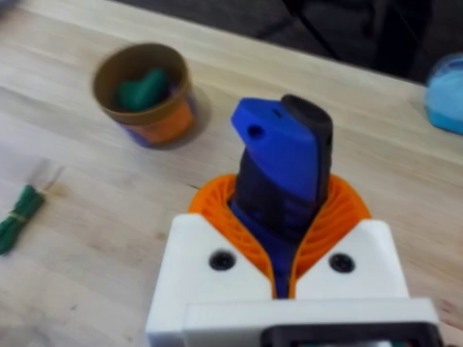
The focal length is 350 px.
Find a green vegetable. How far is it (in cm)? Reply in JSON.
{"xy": [13, 221], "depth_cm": 49.3}
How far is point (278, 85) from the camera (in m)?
0.610
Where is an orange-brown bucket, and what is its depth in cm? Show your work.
Position in the image: (164, 124)
Opposite edges: (131, 46), (156, 144)
Apparent size = sqrt((156 - 131)^2 + (144 - 46)^2) = 101 px
Physical size ≈ 15.1 cm
Distance = focal length * physical size / apparent size = 350 * 15.1 / 101 = 52.3 cm
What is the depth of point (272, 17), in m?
1.939
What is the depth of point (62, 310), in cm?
44.3
